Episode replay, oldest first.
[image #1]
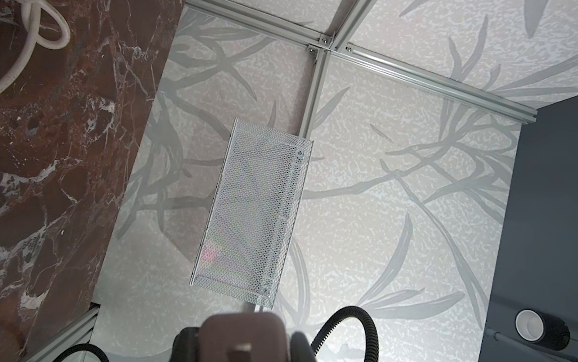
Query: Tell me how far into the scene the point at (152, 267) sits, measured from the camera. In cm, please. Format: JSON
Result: {"result_cm": 66.4}
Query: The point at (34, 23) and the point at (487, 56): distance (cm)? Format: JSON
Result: {"result_cm": 82.7}
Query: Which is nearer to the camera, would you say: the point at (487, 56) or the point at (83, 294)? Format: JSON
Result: {"result": "point at (83, 294)"}
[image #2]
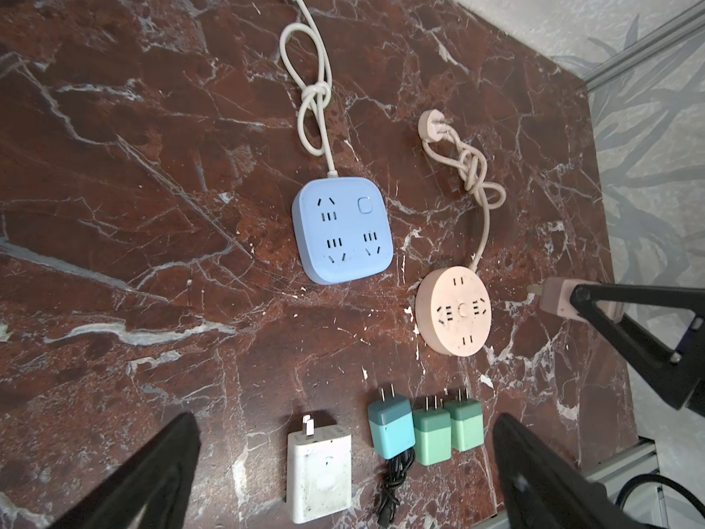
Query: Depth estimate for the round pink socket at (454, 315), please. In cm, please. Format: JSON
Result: {"result_cm": 35.4}
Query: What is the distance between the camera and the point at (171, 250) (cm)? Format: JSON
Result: {"result_cm": 25.3}
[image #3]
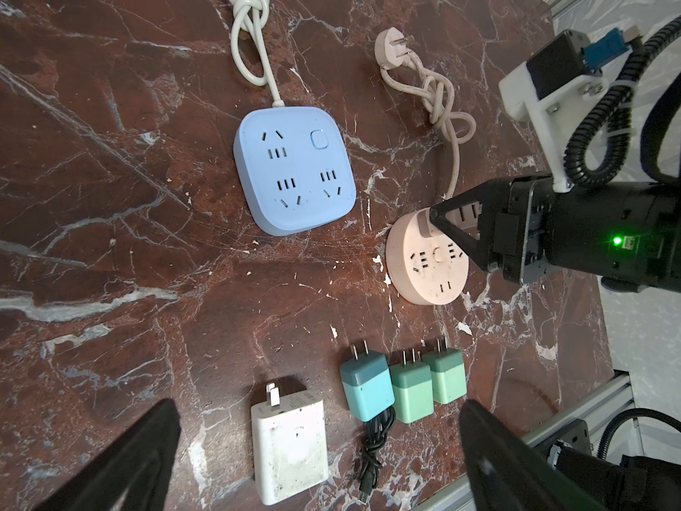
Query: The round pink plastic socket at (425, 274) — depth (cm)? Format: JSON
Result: {"result_cm": 30.9}
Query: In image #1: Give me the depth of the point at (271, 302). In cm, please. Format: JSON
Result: {"result_cm": 63.7}
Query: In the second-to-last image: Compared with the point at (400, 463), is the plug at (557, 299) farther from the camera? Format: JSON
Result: {"result": false}
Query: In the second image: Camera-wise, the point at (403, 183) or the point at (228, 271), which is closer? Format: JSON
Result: {"result": "point at (228, 271)"}
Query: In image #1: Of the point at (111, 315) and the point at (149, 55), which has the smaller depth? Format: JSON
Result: {"result": "point at (149, 55)"}
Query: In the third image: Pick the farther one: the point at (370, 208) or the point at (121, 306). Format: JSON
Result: {"result": "point at (370, 208)"}
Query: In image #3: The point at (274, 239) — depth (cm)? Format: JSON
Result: {"result_cm": 25.7}
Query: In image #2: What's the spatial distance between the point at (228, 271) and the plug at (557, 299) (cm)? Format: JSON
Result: {"result_cm": 27.5}
